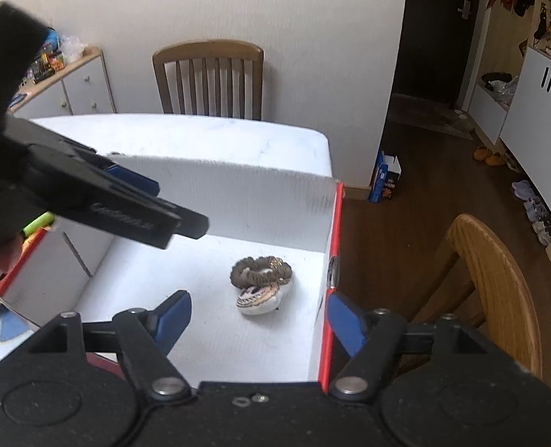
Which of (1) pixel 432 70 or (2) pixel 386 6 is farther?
(1) pixel 432 70

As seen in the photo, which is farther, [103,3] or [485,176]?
[485,176]

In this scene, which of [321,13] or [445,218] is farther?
[445,218]

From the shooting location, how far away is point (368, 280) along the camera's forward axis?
114.4cm

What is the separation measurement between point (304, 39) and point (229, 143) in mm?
607

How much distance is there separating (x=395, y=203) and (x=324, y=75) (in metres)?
0.792

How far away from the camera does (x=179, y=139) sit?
569 millimetres

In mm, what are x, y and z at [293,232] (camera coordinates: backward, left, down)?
(-318, -19, 9)

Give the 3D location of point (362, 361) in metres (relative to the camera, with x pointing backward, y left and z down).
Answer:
(-0.067, -0.021, 0.033)

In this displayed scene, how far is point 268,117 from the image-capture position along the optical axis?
3.666 ft

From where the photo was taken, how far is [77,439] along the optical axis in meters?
0.034

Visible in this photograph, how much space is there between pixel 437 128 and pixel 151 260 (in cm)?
241.9

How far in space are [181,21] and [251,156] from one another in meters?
0.785

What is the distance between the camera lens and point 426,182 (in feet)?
5.403

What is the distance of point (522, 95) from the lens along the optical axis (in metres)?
1.474

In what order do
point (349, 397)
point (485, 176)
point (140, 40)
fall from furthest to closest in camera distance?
point (485, 176) > point (140, 40) > point (349, 397)

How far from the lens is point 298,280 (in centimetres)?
32.2

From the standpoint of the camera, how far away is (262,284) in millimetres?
281

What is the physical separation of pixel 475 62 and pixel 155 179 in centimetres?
279.3

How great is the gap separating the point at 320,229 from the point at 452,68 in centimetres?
271.1

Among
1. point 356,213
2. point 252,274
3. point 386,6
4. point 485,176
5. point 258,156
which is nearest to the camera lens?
point 252,274

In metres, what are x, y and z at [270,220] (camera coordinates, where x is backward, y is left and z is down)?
(-0.317, 0.005, -0.003)

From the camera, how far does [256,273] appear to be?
0.938 ft
